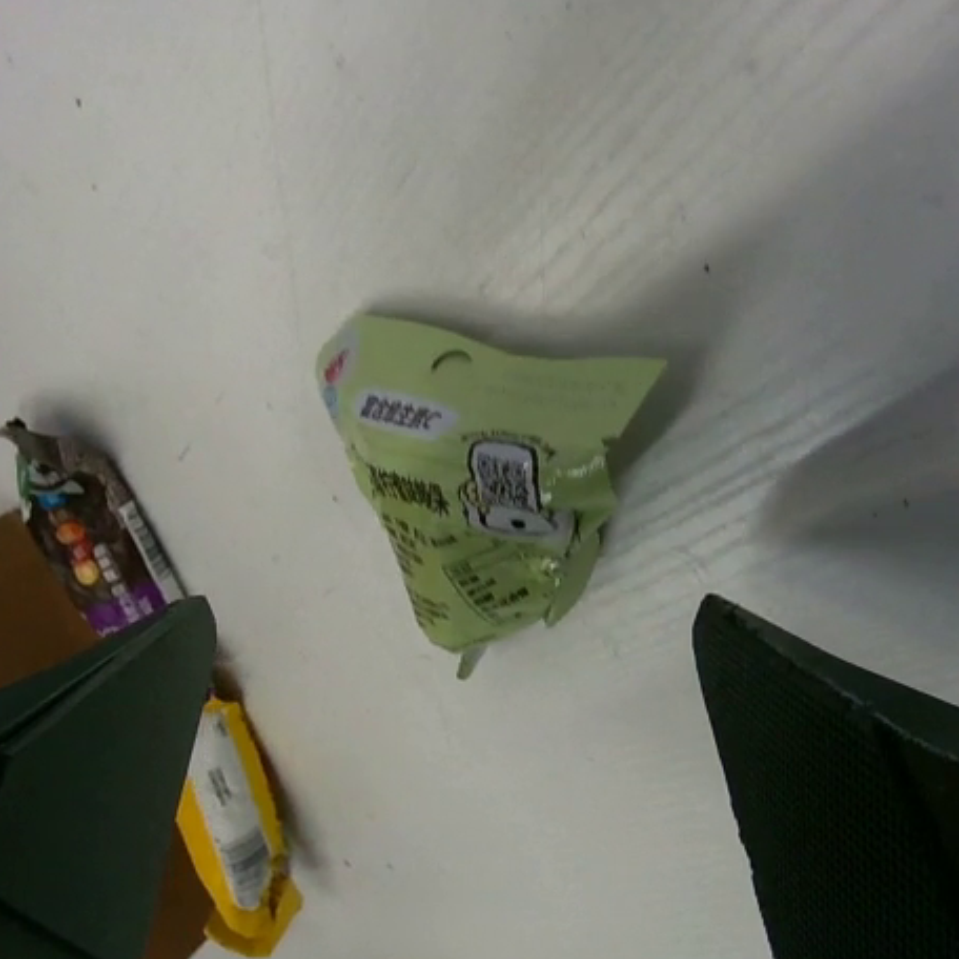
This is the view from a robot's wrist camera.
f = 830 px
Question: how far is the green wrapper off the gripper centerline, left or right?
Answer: Approximately 4 millimeters right.

